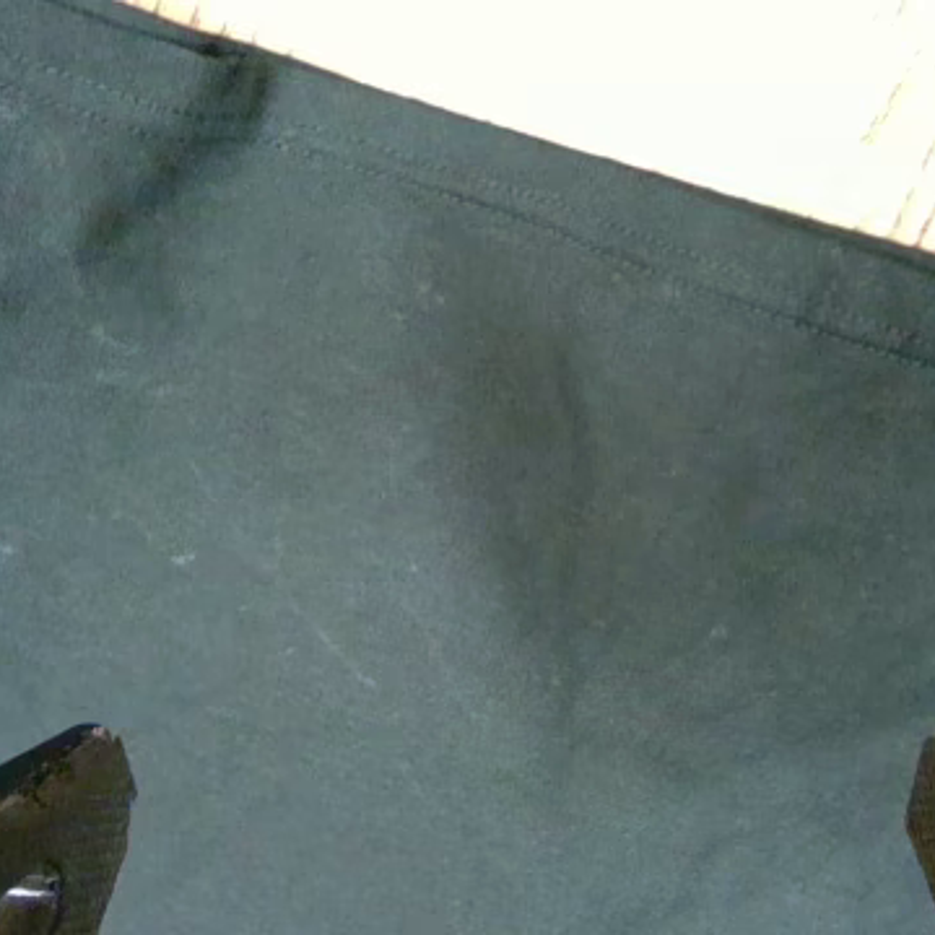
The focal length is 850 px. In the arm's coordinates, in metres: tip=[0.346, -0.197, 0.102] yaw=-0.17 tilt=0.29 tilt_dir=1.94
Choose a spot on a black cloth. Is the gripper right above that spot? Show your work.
Black cloth: at (427, 466)
Spot straight below the gripper: (592, 530)
Offset right in the picture ≈ -0.041 m
Offset up in the picture ≈ 0.014 m
Picture right, in the arm's axes = (cos(yaw), sin(yaw)) = (cos(-0.17), sin(-0.17)) = (0.986, -0.169)
Picture up, in the arm's axes = (-sin(yaw), cos(yaw)) = (0.169, 0.986)
Move = offset right * picture right + offset up * picture up = -0.041 * (0.986, -0.169) + 0.014 * (0.169, 0.986) = (-0.038, 0.021) m
Goal = tip + move = (0.346, -0.197) + (-0.038, 0.021) = (0.308, -0.176) m
Distance to move = sqrt((-0.038)^2 + 0.021^2) = 0.043 m
Lined up (within 0.02 m)? 0.043 >= 0.02, so no
